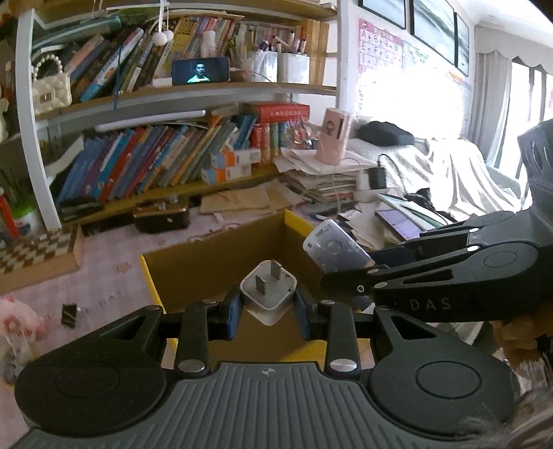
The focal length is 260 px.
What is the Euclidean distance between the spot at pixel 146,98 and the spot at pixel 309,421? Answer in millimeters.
The direct distance between the spot at pixel 146,98 and the spot at pixel 309,421 works out to 753 millimeters.
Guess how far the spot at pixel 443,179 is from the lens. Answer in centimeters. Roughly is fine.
The camera is separated from the spot at pixel 443,179 by 150 centimeters.
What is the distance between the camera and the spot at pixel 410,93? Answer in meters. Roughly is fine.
The spot at pixel 410,93 is at a depth of 1.46 meters.
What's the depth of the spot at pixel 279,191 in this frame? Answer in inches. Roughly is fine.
Along the camera's viewing axis, the spot at pixel 279,191 is 30 inches out.
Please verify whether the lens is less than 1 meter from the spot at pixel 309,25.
Yes.
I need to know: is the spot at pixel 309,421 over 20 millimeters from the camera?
Yes.
